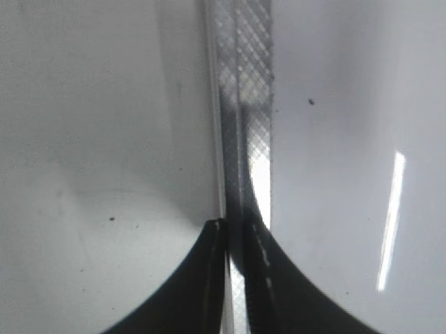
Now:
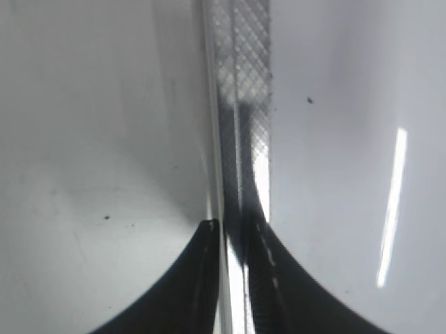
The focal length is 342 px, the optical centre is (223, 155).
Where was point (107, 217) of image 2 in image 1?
[112, 218]
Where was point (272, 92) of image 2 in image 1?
[273, 93]
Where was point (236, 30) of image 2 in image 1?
[238, 31]
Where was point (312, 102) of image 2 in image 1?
[313, 103]
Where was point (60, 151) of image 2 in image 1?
[65, 153]
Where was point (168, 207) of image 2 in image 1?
[172, 208]
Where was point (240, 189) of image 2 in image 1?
[241, 189]
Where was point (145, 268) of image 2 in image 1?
[149, 269]
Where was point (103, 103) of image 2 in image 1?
[108, 105]
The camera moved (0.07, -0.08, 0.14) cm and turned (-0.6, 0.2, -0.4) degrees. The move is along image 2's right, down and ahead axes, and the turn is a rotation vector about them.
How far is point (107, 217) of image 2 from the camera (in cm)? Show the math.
Same point in image 1: (112, 218)
Lens distortion: small
Without the rotation = (112, 218) rotated by (0.6, -0.2, 0.4) degrees = (110, 214)
Shift in x = 110 - 107 = 3 px, too small to triangulate
Depth by eye ~ 12.6 cm
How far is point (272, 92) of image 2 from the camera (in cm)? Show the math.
Same point in image 1: (273, 93)
Lens distortion: small
Without the rotation = (273, 93) rotated by (0.6, -0.2, 0.4) degrees = (272, 90)
Shift in y = 90 - 92 = -2 px, too small to triangulate
Depth by eye ~ 10.8 cm
